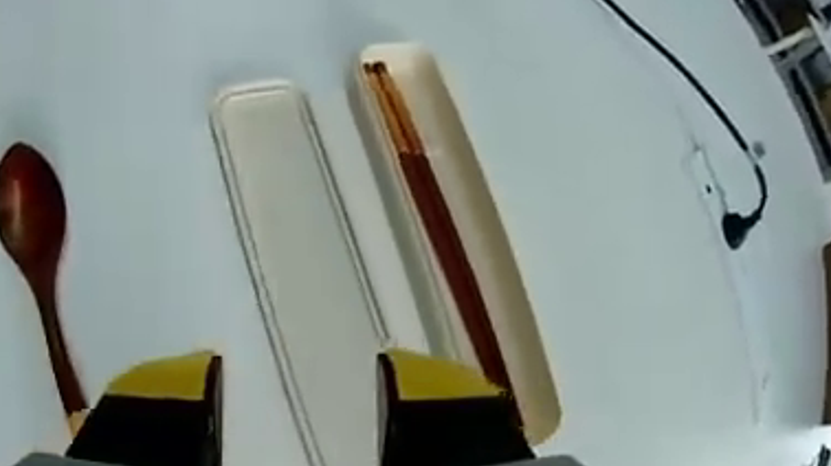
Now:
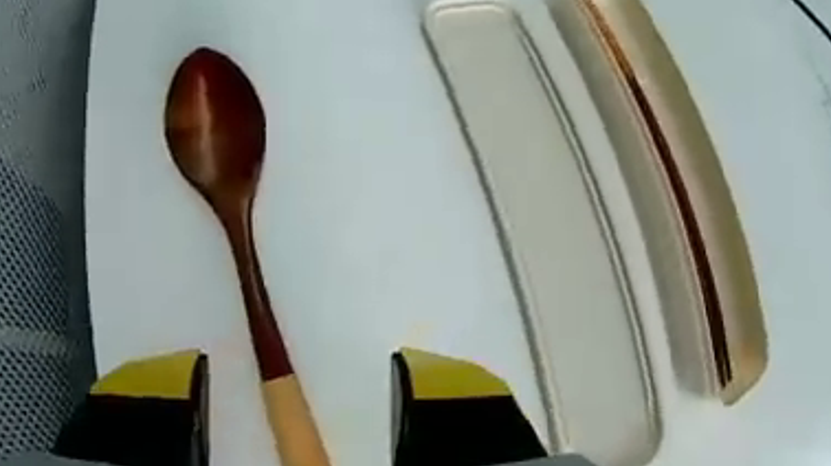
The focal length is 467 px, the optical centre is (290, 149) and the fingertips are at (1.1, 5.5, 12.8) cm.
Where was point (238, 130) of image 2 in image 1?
[43, 215]
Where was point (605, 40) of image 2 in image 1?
[395, 118]
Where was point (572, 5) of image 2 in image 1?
[361, 87]
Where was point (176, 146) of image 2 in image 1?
out of view
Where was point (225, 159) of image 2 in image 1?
[32, 237]
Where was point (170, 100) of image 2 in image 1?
out of view
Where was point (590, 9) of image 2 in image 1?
[383, 89]
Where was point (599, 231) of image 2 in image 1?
[363, 302]
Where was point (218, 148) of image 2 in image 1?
[27, 228]
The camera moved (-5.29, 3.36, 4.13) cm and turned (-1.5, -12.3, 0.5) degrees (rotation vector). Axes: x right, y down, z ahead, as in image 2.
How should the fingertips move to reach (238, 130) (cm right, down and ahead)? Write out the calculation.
In image 1: (43, 215)
Lens distortion: too large to triangulate
Estimated depth ~ 18.1 cm
Right of the camera = (x - centre x) * depth / focal length = (238 - 290) * 18.1 / 467 = -2.0 cm
Down from the camera = (y - centre y) * depth / focal length = (130 - 149) * 18.1 / 467 = -0.7 cm
From the fingertips = (right, down, depth) - fingertips = (-2.0, -0.7, 18.1) - (1.1, 5.5, 12.8) = (-3.1, -6.2, 5.3) cm
Is that point where the fingertips would close? no
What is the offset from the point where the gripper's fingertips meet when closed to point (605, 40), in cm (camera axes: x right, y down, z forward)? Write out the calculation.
In image 1: (395, 118)
Lens distortion: too large to triangulate
Estimated depth ~ 19.6 cm
Right of the camera ~ 16.2 cm
Down from the camera ~ -5.6 cm
From the fingertips = (right, down, depth) - fingertips = (16.2, -5.6, 19.6) - (1.1, 5.5, 12.8) = (15.1, -11.1, 6.8) cm
Is that point where the fingertips would close? no
